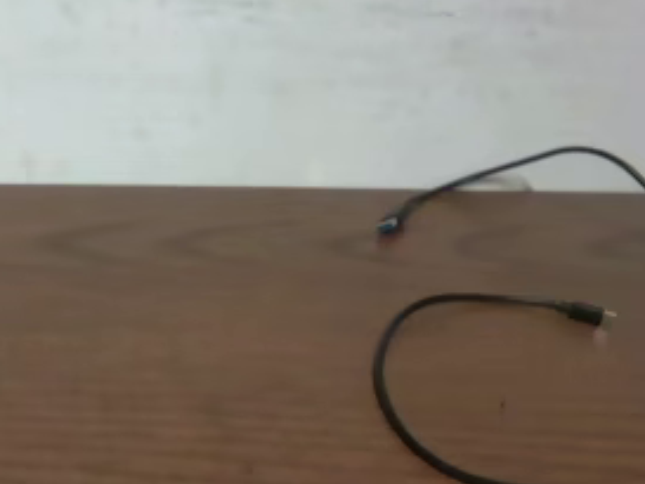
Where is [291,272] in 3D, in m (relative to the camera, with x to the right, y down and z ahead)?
(-0.022, 0.021, 0.509)

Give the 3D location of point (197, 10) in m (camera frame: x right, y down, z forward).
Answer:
(-0.091, -0.164, 0.557)

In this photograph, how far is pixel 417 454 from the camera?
14.46 inches

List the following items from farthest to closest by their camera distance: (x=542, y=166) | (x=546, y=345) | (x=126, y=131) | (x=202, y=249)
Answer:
(x=542, y=166) > (x=126, y=131) > (x=202, y=249) > (x=546, y=345)

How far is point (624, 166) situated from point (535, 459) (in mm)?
395

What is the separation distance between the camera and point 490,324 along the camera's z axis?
486mm

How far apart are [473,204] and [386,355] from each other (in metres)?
0.25

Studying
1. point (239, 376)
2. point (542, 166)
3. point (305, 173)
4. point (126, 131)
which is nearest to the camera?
point (239, 376)

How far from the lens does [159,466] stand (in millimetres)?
333

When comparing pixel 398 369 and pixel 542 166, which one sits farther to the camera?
pixel 542 166

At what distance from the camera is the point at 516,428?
39.9cm

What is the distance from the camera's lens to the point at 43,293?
445 millimetres

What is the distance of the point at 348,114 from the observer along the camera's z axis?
0.62 m

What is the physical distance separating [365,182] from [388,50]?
0.347 ft

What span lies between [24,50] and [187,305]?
233 mm

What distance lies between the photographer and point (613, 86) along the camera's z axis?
0.67m

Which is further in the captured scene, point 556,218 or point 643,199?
point 643,199

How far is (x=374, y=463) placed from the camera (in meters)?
0.36

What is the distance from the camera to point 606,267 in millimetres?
579

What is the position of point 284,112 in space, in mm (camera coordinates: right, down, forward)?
(-32, -99, 608)

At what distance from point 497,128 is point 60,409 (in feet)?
1.44

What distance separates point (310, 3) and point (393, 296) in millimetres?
226

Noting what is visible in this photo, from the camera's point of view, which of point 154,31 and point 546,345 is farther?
point 154,31
